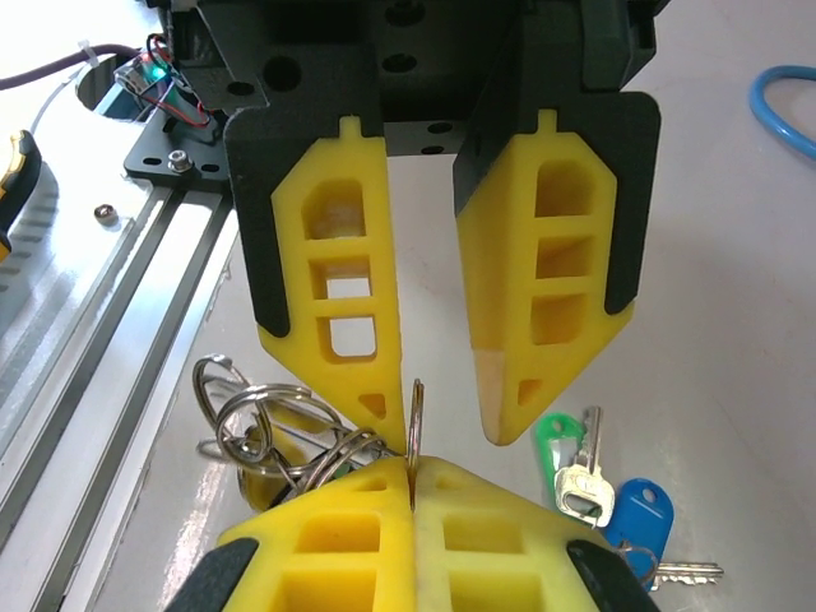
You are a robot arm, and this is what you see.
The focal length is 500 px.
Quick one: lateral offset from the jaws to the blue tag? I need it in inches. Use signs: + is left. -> -3.5
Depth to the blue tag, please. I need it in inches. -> 7.6
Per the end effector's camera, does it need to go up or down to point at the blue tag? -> down
